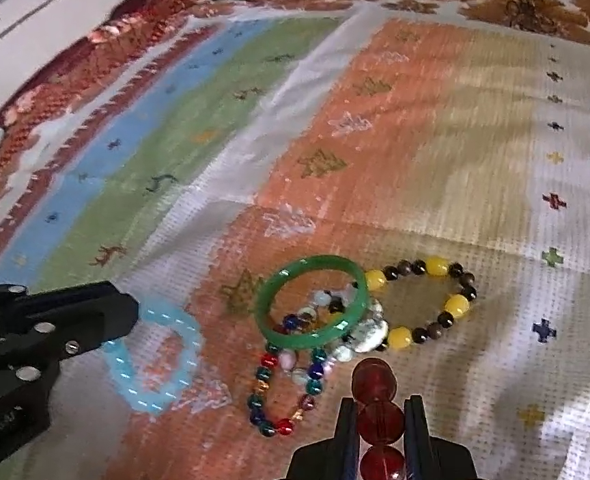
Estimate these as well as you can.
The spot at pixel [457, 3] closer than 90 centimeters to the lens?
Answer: Yes
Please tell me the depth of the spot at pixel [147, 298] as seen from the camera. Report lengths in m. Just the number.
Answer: 0.293
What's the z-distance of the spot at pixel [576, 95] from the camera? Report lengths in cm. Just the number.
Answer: 36.8
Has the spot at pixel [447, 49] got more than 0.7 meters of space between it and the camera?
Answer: No
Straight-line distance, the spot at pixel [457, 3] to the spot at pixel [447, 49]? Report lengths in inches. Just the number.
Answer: 8.2
